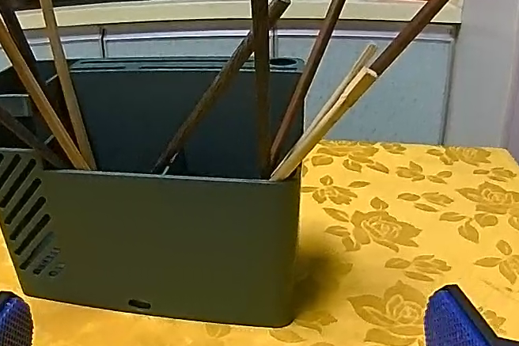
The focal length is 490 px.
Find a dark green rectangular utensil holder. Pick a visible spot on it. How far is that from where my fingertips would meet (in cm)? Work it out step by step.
Where the fingertips would meet: at (232, 295), depth ≈ 12.9 cm
Dark green rectangular utensil holder: at (200, 239), depth ≈ 29.2 cm
Ahead = object depth - fingertip depth = 29.2 - 12.9 = 16.3 cm
Right of the fingertips ≈ -1.8 cm
Down from the fingertips ≈ 1.1 cm
Straight-line distance = sqrt(ahead^2 + right^2 + down^2) = sqrt(16.3^2 + (-1.8)^2 + 1.1^2) = 16.4 cm
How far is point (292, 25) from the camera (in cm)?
95.5
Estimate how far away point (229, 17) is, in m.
0.959
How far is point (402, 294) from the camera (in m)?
0.339
